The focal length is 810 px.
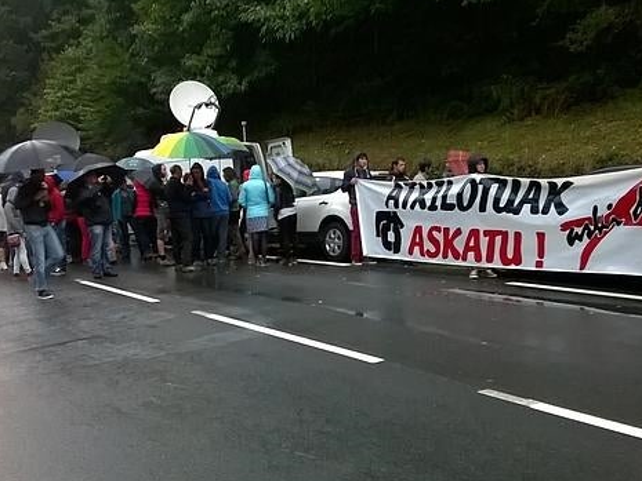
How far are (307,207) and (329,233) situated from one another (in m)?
0.74

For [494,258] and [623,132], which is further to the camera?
[623,132]

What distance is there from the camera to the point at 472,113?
2178 centimetres

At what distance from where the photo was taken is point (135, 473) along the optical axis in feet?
14.8

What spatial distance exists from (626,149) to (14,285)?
11276mm

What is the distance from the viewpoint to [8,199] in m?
14.3

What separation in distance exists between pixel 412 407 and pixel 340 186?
28.9 ft

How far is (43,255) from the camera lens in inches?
450

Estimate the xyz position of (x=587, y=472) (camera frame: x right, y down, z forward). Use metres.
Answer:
(1.39, 1.21, 4.25)

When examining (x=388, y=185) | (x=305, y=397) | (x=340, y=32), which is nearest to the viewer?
(x=305, y=397)

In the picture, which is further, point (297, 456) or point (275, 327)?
point (275, 327)

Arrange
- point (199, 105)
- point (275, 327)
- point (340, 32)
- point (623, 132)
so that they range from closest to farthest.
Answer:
1. point (275, 327)
2. point (623, 132)
3. point (199, 105)
4. point (340, 32)

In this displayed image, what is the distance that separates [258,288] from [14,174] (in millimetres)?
6379

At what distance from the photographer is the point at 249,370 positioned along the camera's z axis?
21.8ft

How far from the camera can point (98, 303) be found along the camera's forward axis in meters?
10.5

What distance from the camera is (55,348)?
793 centimetres

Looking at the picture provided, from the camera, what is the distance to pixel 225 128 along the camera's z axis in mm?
28864

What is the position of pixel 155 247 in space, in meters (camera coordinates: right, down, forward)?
(-3.35, 0.14, 16.33)

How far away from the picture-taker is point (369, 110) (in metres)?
25.0

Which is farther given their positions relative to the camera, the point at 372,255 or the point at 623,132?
the point at 623,132

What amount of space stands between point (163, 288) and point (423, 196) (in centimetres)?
404

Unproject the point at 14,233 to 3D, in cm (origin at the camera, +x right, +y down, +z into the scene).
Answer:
(-546, -12, 1436)

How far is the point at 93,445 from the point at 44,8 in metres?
41.9
